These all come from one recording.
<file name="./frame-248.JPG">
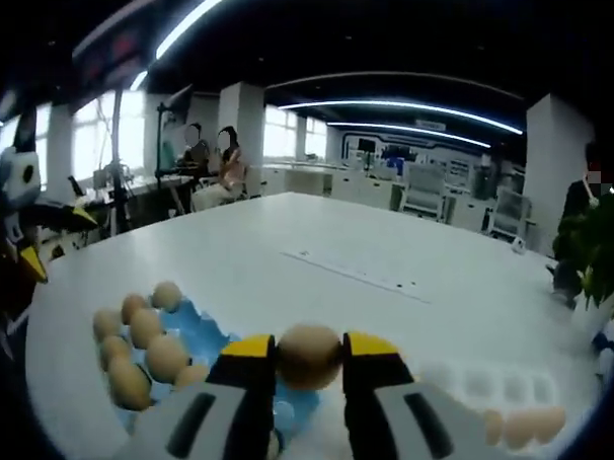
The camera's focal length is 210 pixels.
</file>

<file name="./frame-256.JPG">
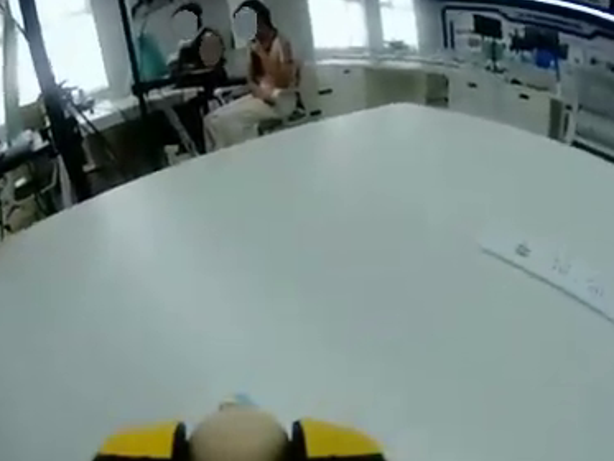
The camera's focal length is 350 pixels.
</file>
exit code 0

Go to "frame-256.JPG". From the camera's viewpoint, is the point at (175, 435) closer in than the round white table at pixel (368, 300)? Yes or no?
Yes.

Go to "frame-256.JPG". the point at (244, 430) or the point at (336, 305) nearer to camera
The point at (244, 430) is nearer.

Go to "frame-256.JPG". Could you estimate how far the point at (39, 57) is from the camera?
0.4 meters.

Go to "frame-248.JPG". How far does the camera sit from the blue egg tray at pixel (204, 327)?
I'd say 0.2 meters.

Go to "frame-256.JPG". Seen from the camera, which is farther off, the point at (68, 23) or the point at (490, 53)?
The point at (490, 53) is deeper.

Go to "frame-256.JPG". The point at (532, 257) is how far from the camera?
Roughly 0.3 meters.

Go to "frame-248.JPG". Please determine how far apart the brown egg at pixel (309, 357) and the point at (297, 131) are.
About 6.6 meters, straight-line.

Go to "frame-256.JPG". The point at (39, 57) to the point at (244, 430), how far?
roughly 0.7 meters

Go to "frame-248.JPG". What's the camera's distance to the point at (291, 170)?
The point at (291, 170) sits about 3.2 meters away.

